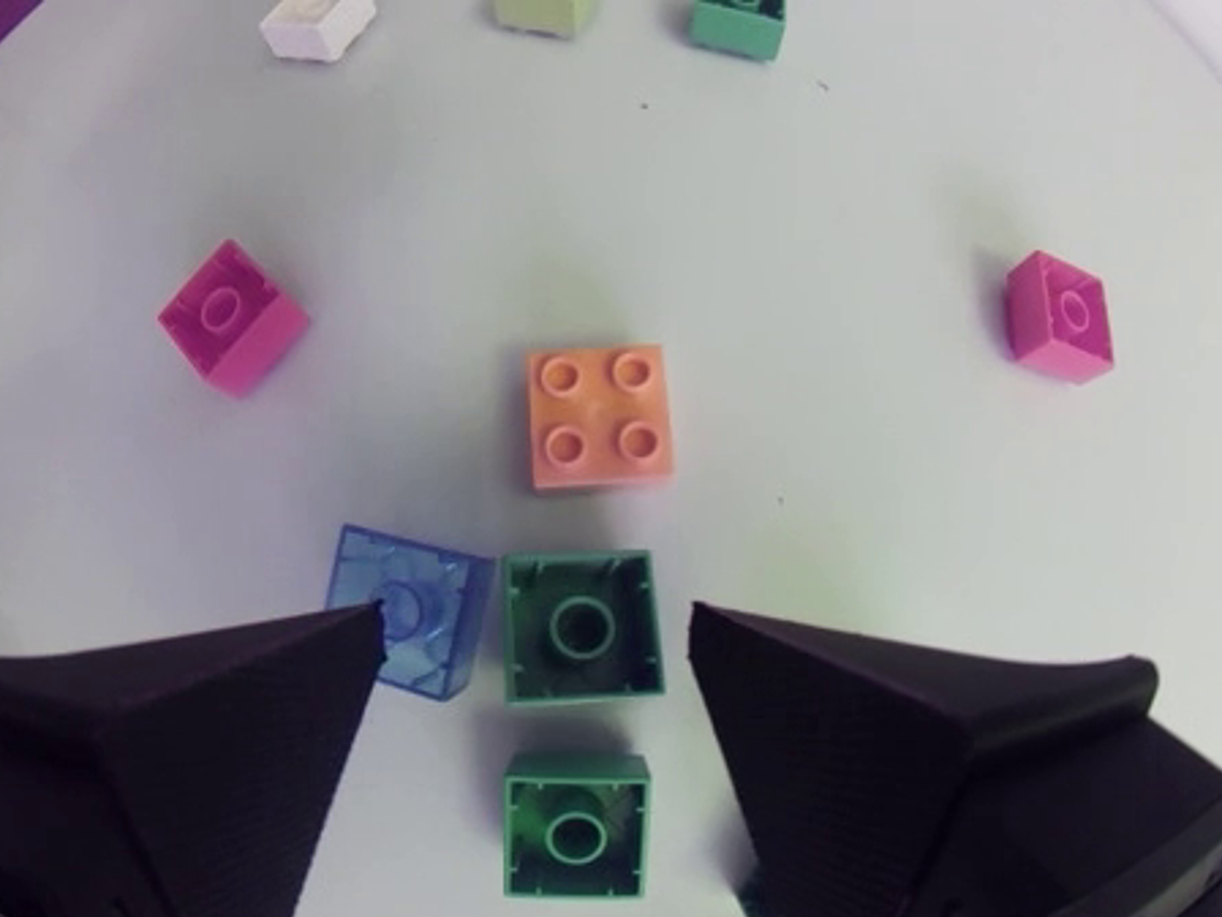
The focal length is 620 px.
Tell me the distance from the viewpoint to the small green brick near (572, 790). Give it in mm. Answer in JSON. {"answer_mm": 123}
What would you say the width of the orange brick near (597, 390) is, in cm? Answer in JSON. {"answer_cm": 3.0}
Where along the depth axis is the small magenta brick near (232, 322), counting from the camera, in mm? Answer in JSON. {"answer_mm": 144}
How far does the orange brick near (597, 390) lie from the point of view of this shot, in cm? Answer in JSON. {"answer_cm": 13.7}
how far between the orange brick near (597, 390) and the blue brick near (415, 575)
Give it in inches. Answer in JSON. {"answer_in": 2.2}
